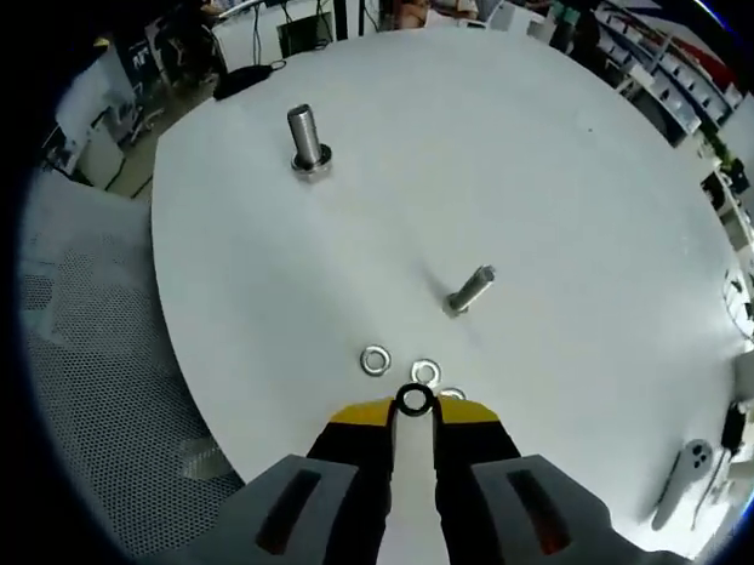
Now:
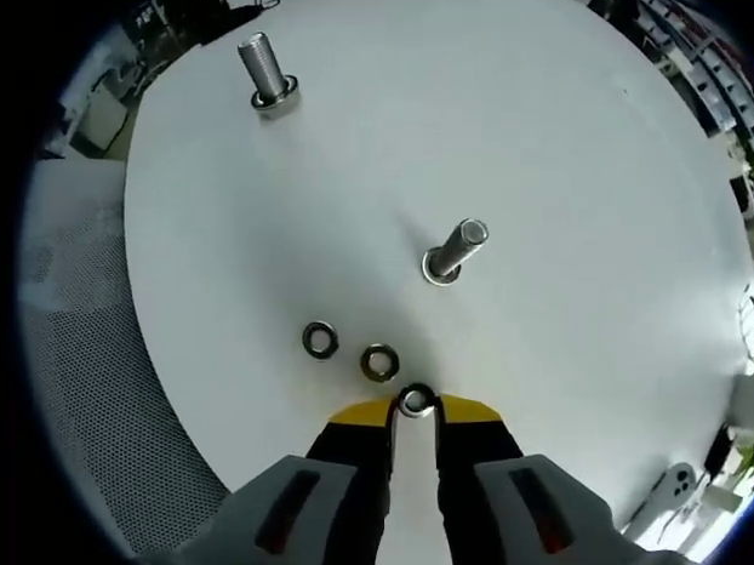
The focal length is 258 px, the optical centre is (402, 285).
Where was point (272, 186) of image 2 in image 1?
[317, 240]
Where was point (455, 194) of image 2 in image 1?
[463, 248]
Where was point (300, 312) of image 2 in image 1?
[349, 342]
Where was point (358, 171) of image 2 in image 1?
[388, 231]
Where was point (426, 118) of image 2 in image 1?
[436, 187]
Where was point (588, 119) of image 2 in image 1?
[563, 171]
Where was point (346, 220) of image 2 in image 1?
[383, 270]
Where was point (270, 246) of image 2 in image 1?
[321, 290]
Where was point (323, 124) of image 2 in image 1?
[355, 190]
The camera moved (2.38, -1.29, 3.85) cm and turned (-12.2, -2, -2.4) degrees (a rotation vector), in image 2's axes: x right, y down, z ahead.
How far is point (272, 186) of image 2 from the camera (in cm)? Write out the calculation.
Same point in image 1: (317, 240)
Lens distortion: too large to triangulate
Depth ≈ 13.0 cm
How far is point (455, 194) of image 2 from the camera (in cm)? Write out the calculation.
Same point in image 1: (463, 248)
Lens distortion: small
Without the rotation = (463, 248) rotated by (12.2, 2, 2.4) degrees = (479, 192)
Disparity in x = 479 - 455 = 24 px
Pixels from centre = 479 - 402 = 77 px
Depth = (focal length · move right - pixels from centre · move ahead) / disparity = (258 · 2.38 - 77 · 3.85) / 24 = (614.04 - 296.45) / 24 = 317.59 / 24 = 13.2 cm
